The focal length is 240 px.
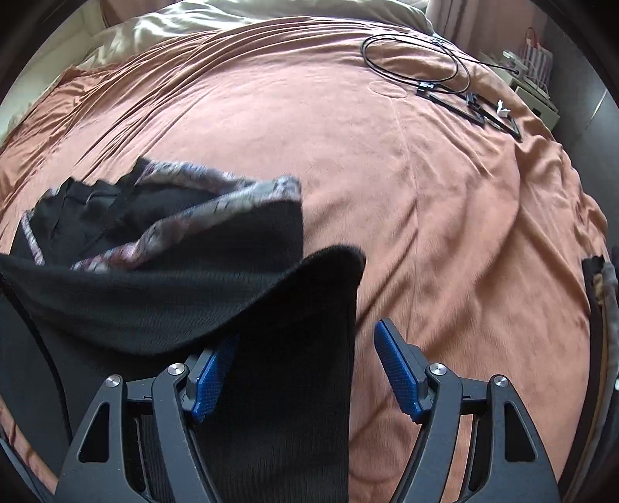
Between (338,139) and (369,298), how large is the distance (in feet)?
0.514

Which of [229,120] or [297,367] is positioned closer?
[297,367]

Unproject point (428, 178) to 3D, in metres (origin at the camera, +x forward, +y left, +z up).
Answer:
(0.193, -0.109, 0.072)

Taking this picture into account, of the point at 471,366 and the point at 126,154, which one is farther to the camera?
the point at 126,154

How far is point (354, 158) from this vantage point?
20.5 cm

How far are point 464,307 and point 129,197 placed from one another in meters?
0.300

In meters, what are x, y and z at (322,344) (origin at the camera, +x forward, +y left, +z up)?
(0.129, -0.008, -0.047)

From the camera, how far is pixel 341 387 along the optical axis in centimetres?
12.0

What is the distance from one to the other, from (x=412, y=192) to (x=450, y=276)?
0.077 m

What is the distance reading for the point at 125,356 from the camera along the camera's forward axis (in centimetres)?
11.9

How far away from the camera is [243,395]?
121 mm

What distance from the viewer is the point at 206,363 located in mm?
82

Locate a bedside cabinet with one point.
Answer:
(533, 89)

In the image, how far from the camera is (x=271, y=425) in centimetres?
11.2

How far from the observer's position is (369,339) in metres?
0.138

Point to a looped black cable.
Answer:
[414,58]

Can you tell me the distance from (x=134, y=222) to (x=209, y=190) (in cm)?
7.6

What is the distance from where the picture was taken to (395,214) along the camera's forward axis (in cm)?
17.5

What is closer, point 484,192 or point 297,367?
point 297,367
